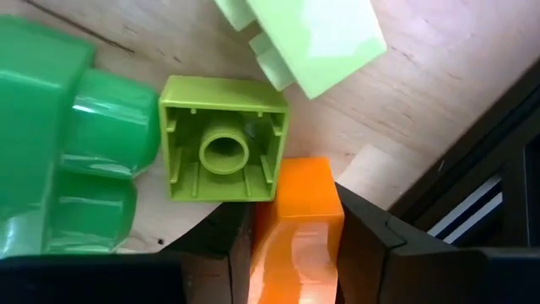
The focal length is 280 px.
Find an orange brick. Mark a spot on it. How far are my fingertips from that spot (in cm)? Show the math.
Where the fingertips would meet: pixel (295, 198), depth ≈ 10.9 cm
Orange brick: pixel (294, 214), depth ≈ 8.1 cm
Ahead = object depth - fingertip depth = 8.1 - 10.9 = -2.8 cm
Right of the fingertips ≈ -0.3 cm
Down from the fingertips ≈ 0.0 cm
Total distance = √(ahead² + right² + down²) = √((-2.8)² + (-0.3)² + 0.0²) = 2.8 cm
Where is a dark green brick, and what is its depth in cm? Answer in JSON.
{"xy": [58, 160], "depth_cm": 6.8}
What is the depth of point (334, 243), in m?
0.087
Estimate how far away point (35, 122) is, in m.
0.061
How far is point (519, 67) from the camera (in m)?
0.101
